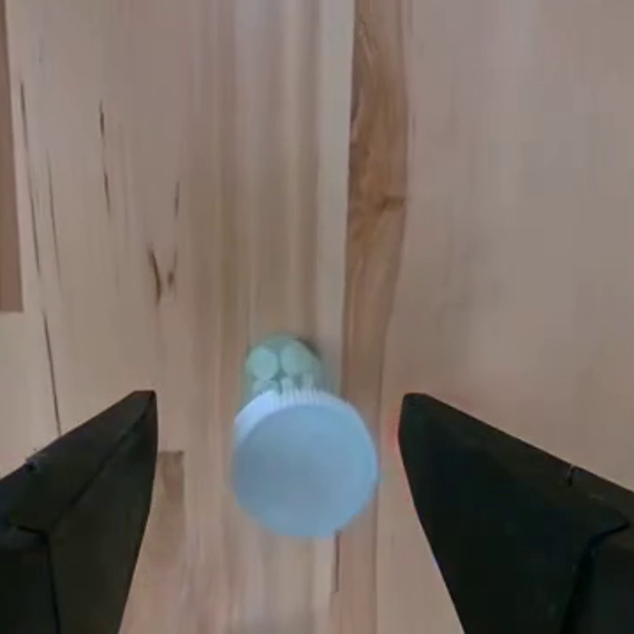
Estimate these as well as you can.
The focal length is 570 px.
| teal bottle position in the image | 303,442 |
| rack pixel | no rack in view |
